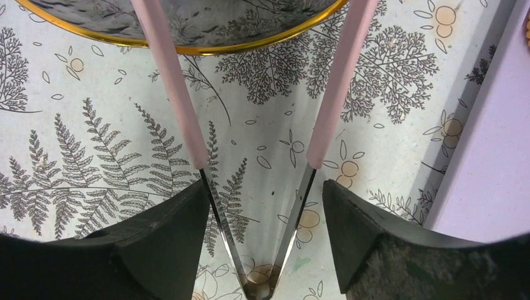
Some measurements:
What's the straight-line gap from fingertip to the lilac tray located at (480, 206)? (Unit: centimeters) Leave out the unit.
12.0
